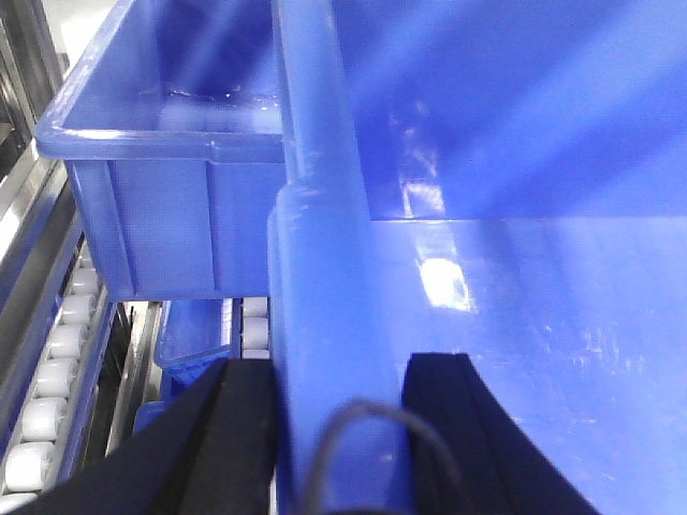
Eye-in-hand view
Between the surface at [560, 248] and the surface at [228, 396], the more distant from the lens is the surface at [560, 248].
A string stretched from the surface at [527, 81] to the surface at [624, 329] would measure 15.8cm.
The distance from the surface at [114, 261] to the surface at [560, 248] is 33.5cm.
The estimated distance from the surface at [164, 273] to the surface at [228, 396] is 36.7cm.
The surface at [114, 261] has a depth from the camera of 42.9cm.
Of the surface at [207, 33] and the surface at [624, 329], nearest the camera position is the surface at [624, 329].
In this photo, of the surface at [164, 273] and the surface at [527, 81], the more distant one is the surface at [164, 273].
